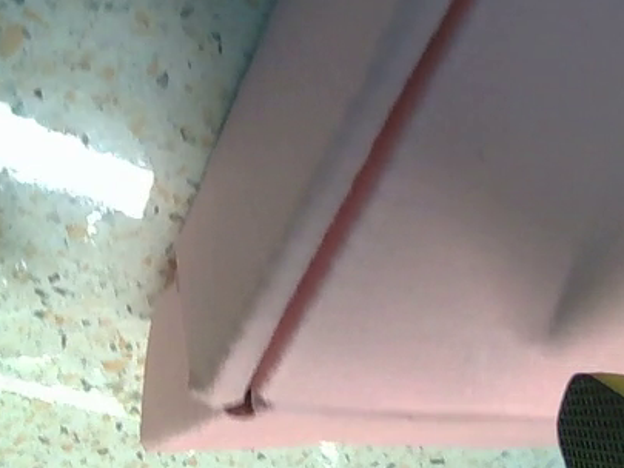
Taking depth into account, point (54, 387) and point (30, 239) are 41 millimeters apart.
Taking depth into account, point (88, 361) and point (153, 196) are 44 millimeters apart.
Taking depth into account, point (83, 337) and point (221, 125) are 56 millimeters apart.
Between point (54, 387) and point (221, 125), the one lying at greater depth is point (54, 387).
The distance between the lens and point (30, 239) is 108 millimeters.
The z-distance from the camera to point (153, 196) is 111 millimeters.
